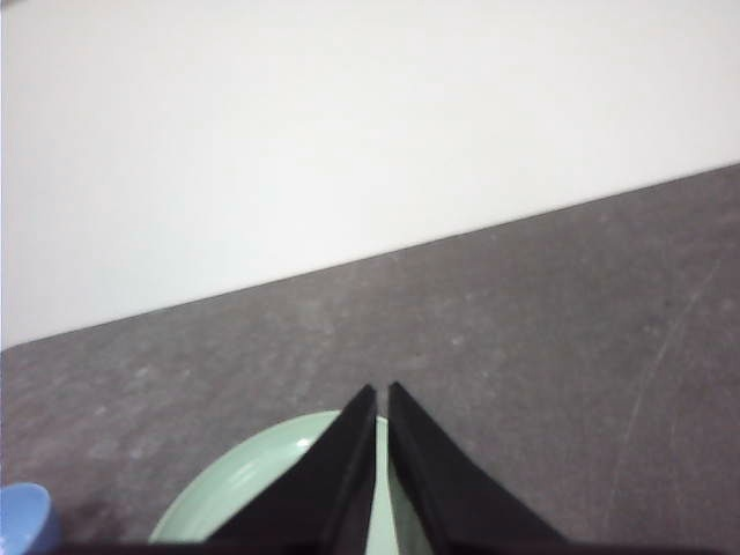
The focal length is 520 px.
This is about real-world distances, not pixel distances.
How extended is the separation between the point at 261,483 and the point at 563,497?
0.731 ft

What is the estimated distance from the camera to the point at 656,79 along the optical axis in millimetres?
651

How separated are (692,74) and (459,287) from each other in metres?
0.39

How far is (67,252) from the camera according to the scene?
33.19 inches

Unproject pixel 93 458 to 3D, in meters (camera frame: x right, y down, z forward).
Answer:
(-0.287, 0.183, 0.525)

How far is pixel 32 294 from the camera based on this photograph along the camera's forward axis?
0.89m

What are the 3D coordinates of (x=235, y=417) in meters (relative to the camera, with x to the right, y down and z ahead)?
(-0.141, 0.139, 0.510)

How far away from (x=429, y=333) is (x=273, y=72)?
0.41 meters

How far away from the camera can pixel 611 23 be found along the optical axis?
0.63 m

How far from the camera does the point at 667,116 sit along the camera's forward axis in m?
0.67

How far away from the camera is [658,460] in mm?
321

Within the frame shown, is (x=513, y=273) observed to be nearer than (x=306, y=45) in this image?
Yes

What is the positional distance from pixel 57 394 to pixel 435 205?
57.2 cm

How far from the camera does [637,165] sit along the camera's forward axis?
2.297 feet

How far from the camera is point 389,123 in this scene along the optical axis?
0.71 meters

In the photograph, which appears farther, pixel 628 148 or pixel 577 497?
pixel 628 148

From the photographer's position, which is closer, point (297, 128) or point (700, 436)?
point (700, 436)

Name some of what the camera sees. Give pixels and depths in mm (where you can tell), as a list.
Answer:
- green plate (263,482)
- blue bowl (27,516): 412 mm
